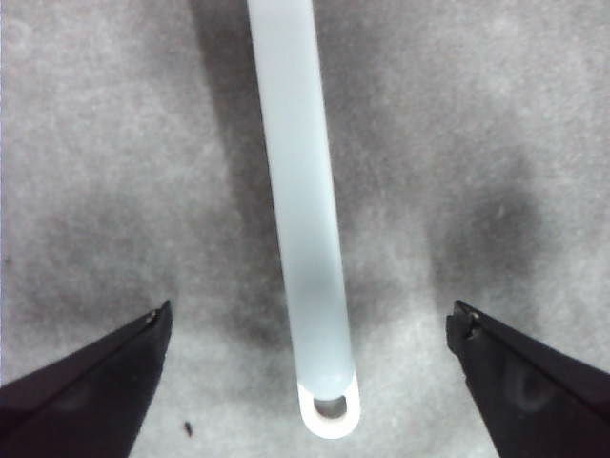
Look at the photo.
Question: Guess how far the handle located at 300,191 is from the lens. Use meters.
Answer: around 0.127 m

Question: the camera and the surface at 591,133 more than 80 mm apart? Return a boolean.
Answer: true

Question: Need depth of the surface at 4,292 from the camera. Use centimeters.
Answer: around 13.6 cm

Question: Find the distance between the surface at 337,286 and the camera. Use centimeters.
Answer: around 13.3 cm

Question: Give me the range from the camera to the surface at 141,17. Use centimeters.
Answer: around 14.4 cm

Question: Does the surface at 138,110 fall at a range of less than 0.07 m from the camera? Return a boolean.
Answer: false

